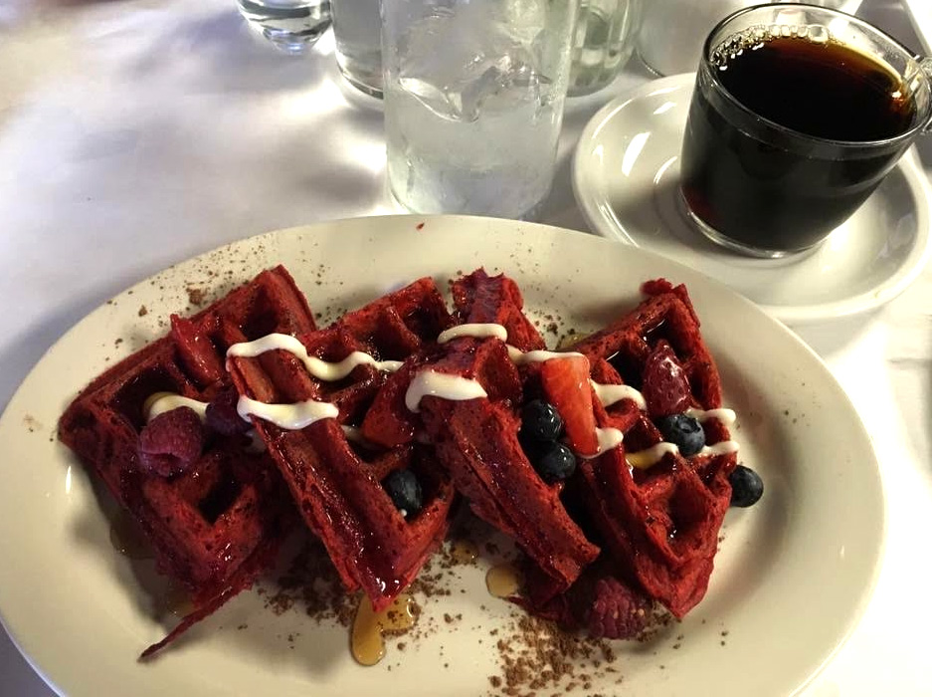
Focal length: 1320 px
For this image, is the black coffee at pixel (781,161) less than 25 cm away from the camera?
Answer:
Nope.
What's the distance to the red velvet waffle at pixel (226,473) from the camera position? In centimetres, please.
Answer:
41.8 cm.
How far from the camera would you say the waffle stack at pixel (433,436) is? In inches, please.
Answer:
16.3 in.
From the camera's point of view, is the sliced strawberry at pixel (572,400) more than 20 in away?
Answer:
Nope.
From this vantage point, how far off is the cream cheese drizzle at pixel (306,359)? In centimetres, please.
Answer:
42.7 cm.
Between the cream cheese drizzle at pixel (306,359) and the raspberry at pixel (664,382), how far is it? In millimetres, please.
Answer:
118 mm.
